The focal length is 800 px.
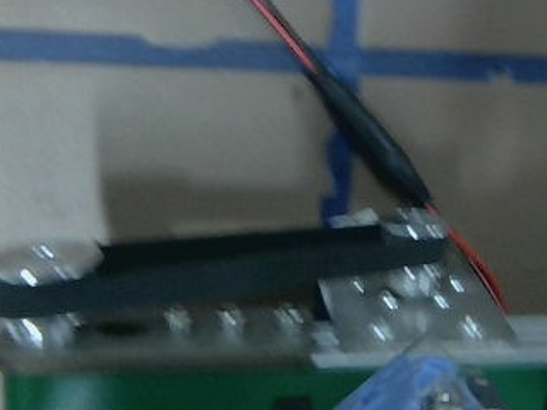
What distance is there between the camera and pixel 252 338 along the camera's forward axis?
229 millimetres

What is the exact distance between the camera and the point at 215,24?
26.2cm

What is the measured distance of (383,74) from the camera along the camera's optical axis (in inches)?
10.48

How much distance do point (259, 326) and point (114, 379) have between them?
1.63 inches

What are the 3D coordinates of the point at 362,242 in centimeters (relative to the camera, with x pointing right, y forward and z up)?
(2.6, 23.2, -1.1)

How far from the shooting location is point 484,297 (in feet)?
0.773

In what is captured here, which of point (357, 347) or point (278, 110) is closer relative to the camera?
point (357, 347)

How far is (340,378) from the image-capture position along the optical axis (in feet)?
0.736

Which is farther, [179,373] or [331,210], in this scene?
[331,210]

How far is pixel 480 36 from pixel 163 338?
14.2 centimetres

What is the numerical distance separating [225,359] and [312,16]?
0.114 meters

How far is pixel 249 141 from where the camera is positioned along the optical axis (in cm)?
27.1

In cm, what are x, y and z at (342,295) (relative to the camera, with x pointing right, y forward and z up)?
(2.0, 23.6, -2.7)

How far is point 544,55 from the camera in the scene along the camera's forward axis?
0.868ft

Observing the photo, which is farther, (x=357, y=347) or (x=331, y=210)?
(x=331, y=210)

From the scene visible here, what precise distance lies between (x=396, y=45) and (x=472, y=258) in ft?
0.259

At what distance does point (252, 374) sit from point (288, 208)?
2.69 inches

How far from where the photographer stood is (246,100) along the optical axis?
0.268 meters

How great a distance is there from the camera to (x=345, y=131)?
26.7 cm

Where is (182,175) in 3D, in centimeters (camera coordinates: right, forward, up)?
(-3.0, 27.4, 1.0)

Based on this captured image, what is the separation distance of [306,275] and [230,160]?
0.063 meters
